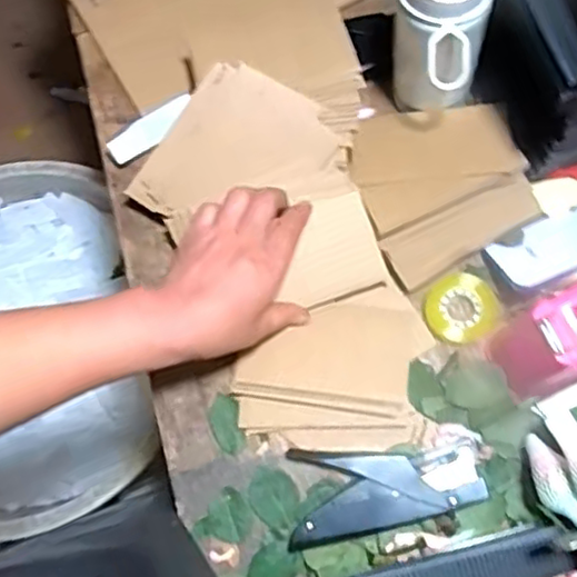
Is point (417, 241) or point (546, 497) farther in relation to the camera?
point (417, 241)

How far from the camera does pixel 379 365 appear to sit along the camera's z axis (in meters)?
0.599

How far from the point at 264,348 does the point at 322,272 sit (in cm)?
7.9

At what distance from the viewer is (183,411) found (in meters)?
0.610

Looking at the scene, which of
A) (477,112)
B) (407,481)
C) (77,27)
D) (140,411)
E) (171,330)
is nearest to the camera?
(171,330)

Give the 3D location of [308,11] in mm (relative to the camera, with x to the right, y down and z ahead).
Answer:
(19, -269, 677)

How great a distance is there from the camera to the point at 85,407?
1139mm

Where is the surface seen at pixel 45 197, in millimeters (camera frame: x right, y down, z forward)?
(-396, -150, 1196)

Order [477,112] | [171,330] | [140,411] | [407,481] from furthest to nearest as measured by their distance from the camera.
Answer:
[140,411] > [477,112] > [407,481] > [171,330]

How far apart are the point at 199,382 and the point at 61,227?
2.250ft

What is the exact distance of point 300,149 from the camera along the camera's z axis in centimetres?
61.1

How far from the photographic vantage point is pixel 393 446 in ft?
1.898

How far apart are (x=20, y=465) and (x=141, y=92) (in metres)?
0.656

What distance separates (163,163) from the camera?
2.037ft

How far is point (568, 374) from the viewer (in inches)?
22.70

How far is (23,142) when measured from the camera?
1.638 metres

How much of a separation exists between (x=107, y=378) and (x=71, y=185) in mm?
775

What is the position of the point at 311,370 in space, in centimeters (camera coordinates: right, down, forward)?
(2.0, 6.8, 60.1)

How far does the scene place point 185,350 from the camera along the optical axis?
502mm

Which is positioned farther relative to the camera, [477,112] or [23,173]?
[23,173]

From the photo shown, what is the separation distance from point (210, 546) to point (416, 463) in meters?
0.172

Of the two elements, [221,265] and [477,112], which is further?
[477,112]

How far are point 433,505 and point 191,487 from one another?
19.2cm
